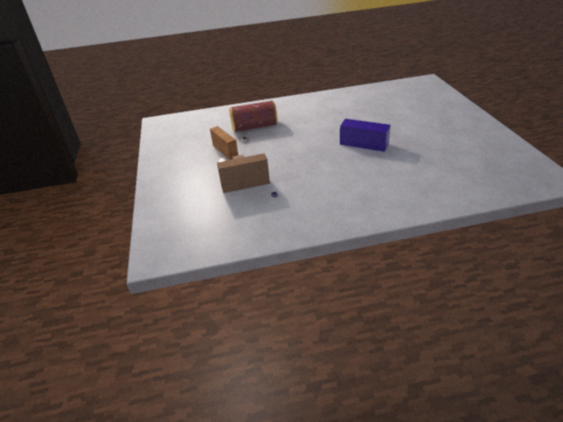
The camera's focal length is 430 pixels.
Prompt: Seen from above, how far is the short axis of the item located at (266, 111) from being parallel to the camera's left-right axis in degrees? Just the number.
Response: 80

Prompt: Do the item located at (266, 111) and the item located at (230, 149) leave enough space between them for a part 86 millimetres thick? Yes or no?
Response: No.

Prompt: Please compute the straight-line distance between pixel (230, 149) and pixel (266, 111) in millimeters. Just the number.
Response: 171

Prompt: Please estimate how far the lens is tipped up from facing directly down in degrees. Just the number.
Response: 51

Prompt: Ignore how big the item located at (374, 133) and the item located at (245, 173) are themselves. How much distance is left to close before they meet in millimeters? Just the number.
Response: 216

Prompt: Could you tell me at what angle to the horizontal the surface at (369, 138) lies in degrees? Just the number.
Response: 90

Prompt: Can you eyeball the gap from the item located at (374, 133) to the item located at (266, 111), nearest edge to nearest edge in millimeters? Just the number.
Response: 182

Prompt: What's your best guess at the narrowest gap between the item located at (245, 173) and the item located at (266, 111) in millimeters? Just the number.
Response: 215

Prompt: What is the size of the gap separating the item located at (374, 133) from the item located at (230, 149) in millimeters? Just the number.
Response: 251

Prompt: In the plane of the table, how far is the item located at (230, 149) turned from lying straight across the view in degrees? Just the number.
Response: 55

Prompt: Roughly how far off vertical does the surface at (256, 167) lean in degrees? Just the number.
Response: 0

